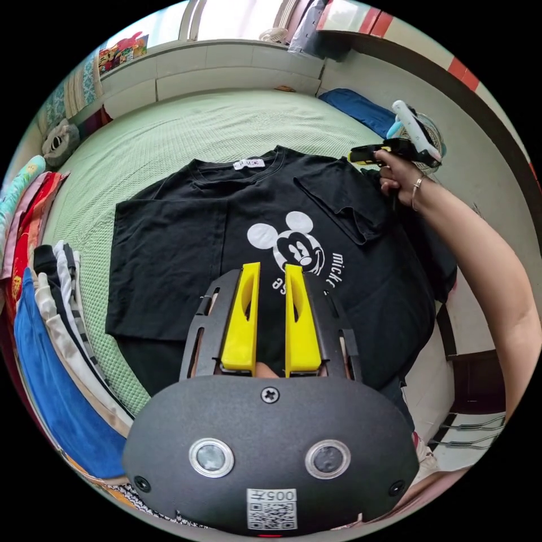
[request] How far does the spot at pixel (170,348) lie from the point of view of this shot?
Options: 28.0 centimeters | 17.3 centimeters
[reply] 17.3 centimeters
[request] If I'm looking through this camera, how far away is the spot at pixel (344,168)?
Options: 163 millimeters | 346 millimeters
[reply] 346 millimeters
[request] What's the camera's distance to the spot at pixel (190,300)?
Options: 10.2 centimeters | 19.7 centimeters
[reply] 19.7 centimeters
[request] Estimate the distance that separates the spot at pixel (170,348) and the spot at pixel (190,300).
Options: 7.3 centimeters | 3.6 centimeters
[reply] 7.3 centimeters
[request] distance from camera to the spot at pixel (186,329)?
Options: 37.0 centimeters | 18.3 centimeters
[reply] 18.3 centimeters
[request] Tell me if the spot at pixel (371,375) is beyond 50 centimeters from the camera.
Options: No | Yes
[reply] No
